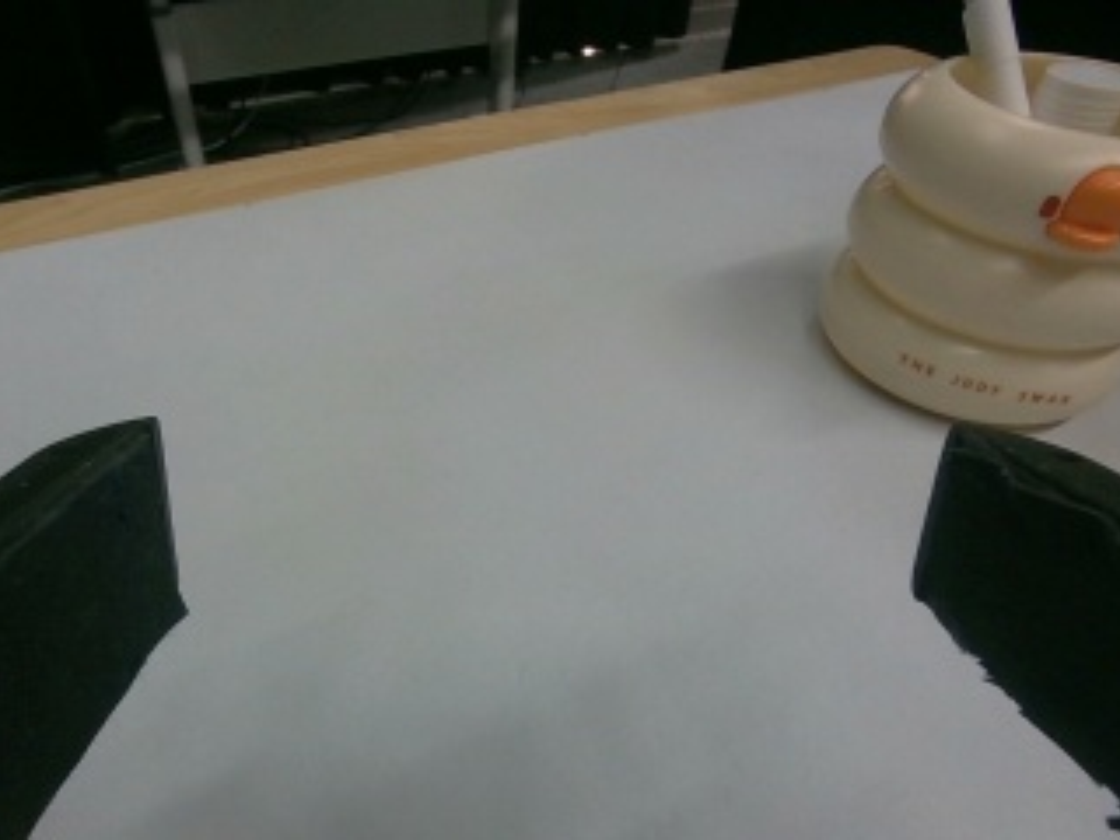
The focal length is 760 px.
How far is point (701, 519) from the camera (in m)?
0.23
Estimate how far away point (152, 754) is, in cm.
17.4
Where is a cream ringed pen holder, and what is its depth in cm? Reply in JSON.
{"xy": [1009, 246], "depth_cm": 22.1}
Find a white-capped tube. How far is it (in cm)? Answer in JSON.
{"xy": [1090, 89], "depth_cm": 23.6}
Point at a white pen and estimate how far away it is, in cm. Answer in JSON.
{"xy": [995, 54], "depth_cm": 23.4}
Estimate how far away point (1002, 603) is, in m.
0.08
